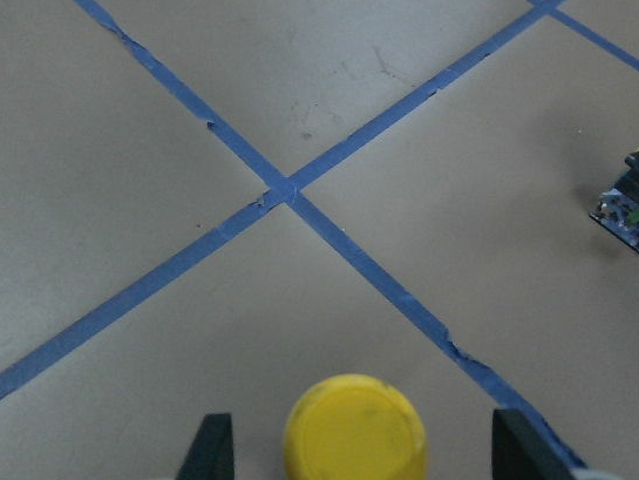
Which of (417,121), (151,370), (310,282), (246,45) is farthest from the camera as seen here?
(246,45)

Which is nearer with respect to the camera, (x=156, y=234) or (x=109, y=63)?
(x=156, y=234)

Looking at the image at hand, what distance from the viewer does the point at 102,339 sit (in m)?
0.227

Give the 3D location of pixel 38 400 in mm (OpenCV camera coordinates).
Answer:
(-110, 63, 212)

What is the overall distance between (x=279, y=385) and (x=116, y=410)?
64 mm

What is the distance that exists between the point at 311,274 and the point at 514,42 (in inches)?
8.45

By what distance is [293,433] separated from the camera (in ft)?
0.464

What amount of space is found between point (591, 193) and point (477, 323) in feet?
0.347

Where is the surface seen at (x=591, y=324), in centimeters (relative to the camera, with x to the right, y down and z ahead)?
(12.4, 3.8, 24.8)

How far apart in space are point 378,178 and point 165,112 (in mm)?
120

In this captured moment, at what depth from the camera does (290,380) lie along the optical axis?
22.4 cm

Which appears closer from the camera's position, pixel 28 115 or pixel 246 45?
pixel 28 115

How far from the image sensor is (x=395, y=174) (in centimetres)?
28.5

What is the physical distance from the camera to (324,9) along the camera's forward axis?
350 millimetres

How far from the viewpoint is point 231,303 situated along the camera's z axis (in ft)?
0.787

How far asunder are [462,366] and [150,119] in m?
0.201

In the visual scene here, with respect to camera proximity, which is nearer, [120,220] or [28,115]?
[120,220]

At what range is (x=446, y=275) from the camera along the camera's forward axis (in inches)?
10.06

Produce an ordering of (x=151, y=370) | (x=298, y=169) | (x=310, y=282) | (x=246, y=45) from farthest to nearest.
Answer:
(x=246, y=45) > (x=298, y=169) > (x=310, y=282) > (x=151, y=370)

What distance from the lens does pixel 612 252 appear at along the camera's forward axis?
270 millimetres

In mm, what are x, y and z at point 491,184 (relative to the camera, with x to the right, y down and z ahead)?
(90, -29, 286)

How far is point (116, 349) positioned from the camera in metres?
0.226

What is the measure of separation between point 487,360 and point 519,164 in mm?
116
